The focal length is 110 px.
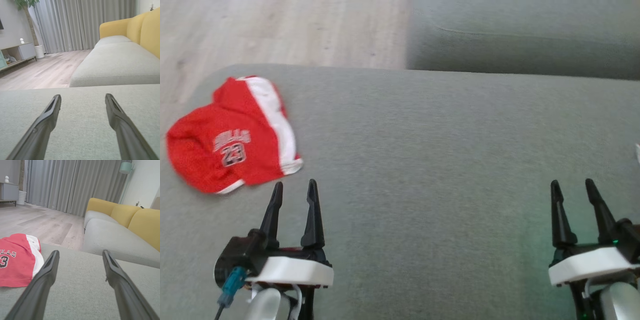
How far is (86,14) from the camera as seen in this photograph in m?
3.296

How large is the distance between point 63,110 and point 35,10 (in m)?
4.199

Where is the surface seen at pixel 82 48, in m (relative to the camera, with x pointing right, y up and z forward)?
(0.099, 1.029, 3.700)

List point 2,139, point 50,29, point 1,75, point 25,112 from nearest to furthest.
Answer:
point 2,139 → point 25,112 → point 1,75 → point 50,29

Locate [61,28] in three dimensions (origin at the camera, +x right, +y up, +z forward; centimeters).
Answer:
(-58.1, 162.2, 361.8)

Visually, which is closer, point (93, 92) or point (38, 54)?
point (93, 92)

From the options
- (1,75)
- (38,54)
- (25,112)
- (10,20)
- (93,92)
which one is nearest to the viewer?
(25,112)

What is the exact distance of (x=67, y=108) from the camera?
0.287 m

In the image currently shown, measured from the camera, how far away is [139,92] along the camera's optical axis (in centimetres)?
32.1

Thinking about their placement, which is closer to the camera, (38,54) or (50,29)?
(38,54)

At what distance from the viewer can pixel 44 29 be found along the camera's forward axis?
12.285 ft

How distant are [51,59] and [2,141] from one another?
9.565 feet

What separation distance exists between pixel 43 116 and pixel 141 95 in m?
0.294

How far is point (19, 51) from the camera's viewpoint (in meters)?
2.518

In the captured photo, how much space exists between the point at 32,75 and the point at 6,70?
111.6 centimetres

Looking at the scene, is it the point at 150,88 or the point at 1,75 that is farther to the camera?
the point at 1,75

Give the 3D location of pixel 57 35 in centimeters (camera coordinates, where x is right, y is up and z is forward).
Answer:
(-73.9, 146.3, 372.6)

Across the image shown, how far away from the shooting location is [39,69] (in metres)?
2.252

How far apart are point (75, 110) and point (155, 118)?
0.175 metres

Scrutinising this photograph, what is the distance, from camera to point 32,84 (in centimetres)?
155.8

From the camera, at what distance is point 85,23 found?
3394mm

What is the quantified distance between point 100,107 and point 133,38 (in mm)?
1730

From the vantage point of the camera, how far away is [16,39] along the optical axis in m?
2.805
